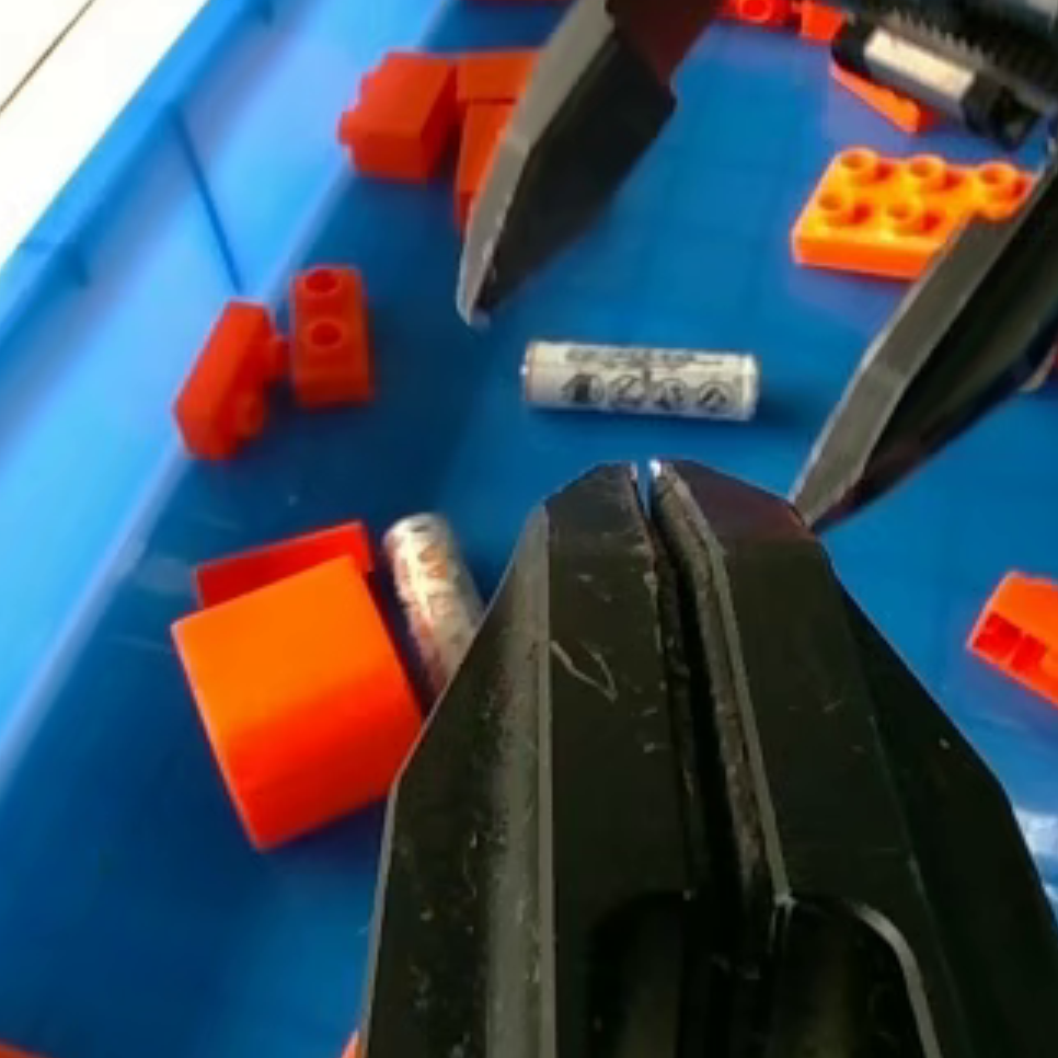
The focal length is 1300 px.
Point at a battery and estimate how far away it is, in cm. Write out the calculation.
Pixel: (635, 379)
Edges: (520, 373), (759, 389)
Span in the image = √((759 − 520)² + (389 − 373)²) = 240 px
Actual span ≈ 4.5 cm
Distance = focal length × actual span / span in the image = 1300 × 4.5 / 240 = 24.4 cm
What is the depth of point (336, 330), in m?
0.257
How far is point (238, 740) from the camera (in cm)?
18.6
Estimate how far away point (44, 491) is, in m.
0.217
